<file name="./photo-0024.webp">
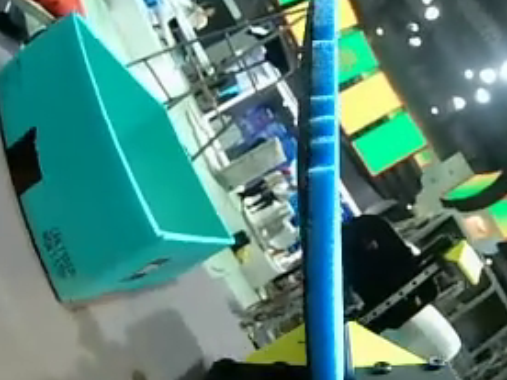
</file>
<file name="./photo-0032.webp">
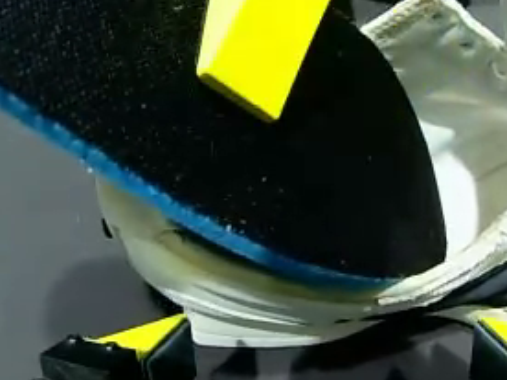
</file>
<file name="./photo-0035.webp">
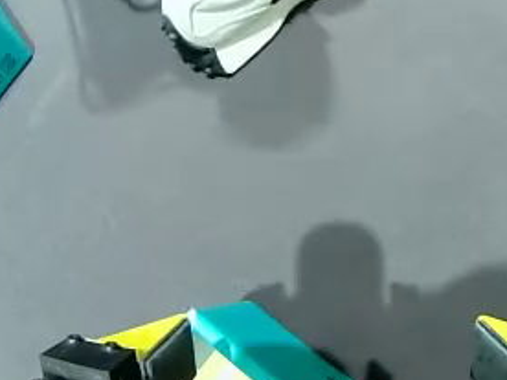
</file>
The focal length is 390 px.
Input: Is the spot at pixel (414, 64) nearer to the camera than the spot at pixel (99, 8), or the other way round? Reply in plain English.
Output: The spot at pixel (414, 64), by the look of it.
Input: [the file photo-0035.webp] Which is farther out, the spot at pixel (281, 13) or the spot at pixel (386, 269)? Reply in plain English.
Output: The spot at pixel (281, 13) is farther.
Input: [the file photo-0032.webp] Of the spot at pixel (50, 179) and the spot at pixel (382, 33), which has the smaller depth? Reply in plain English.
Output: Pretty sure it's the spot at pixel (382, 33).
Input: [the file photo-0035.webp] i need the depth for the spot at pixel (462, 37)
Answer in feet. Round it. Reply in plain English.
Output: It's about 1 ft away.
